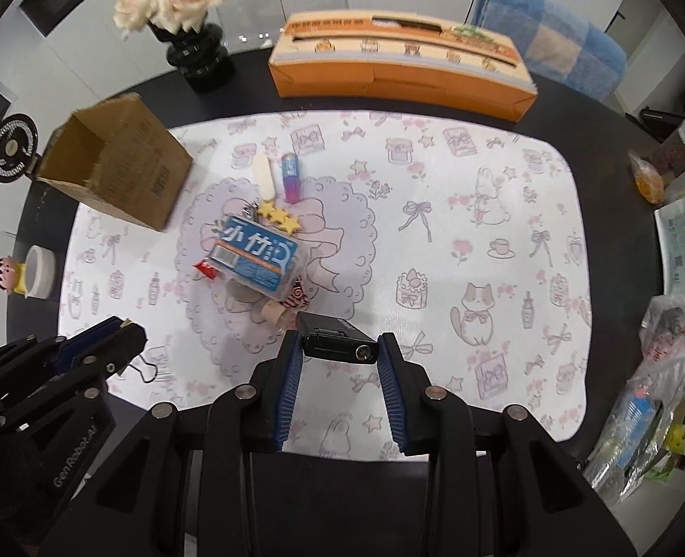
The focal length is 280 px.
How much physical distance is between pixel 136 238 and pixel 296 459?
1.107 ft

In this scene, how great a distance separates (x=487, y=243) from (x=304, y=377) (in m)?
0.236

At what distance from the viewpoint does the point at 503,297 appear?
0.860ft

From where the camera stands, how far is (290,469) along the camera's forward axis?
247 mm

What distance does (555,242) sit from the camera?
0.874 ft

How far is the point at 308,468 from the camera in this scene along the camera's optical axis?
247mm

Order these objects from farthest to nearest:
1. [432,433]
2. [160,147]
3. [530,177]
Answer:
[530,177] > [160,147] > [432,433]

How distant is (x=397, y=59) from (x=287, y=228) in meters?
0.230

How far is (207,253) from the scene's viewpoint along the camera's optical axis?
28.7cm

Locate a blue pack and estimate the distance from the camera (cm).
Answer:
(255,258), 23.8 cm

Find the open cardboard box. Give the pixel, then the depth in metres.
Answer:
(109,162), 0.177 metres

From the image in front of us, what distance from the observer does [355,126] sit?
11.87 inches

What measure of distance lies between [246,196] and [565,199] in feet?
1.341

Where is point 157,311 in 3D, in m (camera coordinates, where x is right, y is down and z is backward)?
(-0.221, 0.042, -0.281)

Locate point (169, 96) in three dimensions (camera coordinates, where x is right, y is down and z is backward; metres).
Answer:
(-0.302, -0.315, -0.341)

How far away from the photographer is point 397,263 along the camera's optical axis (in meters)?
0.274

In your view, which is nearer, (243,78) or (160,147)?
(160,147)

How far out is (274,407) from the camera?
7.1cm

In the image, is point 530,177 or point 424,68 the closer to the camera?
point 424,68
